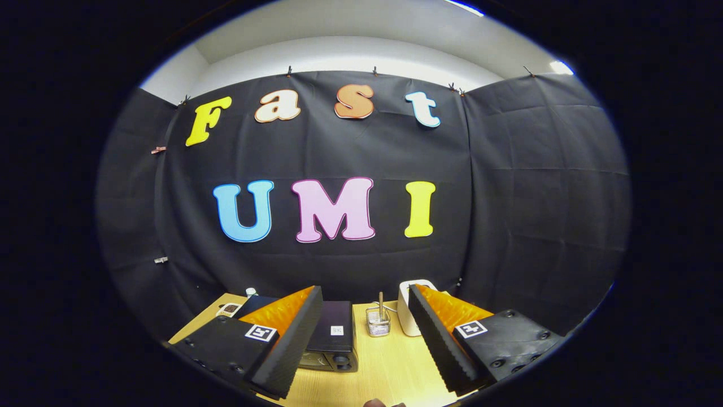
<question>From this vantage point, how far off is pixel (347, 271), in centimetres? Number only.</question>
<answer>82.2</answer>
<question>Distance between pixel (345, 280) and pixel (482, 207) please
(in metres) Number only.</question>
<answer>0.817</answer>
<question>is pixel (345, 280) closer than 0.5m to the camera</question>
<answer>nope</answer>
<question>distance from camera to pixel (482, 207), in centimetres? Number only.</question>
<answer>85.1</answer>
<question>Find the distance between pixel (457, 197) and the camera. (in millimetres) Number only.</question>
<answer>901</answer>
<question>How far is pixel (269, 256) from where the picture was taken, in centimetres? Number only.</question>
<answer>75.8</answer>
